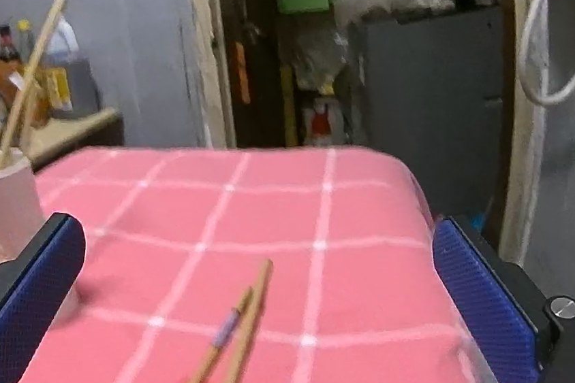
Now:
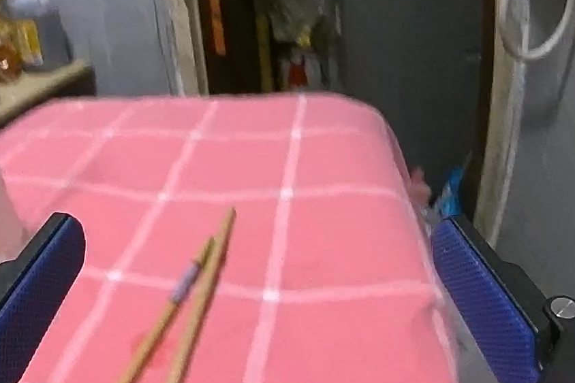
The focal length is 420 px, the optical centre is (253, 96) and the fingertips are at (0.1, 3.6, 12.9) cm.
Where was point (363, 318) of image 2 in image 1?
[394, 360]
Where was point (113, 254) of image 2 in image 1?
[153, 301]
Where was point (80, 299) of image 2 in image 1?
[123, 343]
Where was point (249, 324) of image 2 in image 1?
[288, 367]
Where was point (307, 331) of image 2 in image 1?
[342, 373]
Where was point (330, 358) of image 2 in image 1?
out of view
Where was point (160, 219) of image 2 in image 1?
[198, 268]
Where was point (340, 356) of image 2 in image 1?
out of view
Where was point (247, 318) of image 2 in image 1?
[286, 362]
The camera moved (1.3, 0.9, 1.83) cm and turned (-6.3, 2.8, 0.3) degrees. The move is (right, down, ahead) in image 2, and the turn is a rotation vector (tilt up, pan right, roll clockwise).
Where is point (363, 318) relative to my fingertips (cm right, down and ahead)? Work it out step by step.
Same point in image 1: (394, 360)
Lens distortion: too large to triangulate
Depth ≈ 20.9 cm
Right of the camera ≈ 6.3 cm
Down from the camera ≈ 12.7 cm
Offset = (right, down, depth) - fingertips = (6.3, 12.7, 20.9) - (0.1, 3.6, 12.9) = (6.2, 9.1, 8.0) cm
If I closed now, would that point be between the fingertips? no
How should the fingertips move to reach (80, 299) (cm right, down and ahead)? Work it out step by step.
Same point in image 1: (123, 343)
Lens distortion: too large to triangulate
Depth ≈ 23.8 cm
Right of the camera ≈ -11.5 cm
Down from the camera ≈ 13.5 cm
Offset = (right, down, depth) - fingertips = (-11.5, 13.5, 23.8) - (0.1, 3.6, 12.9) = (-11.6, 9.9, 10.9) cm
If I closed now, would that point be between the fingertips? no
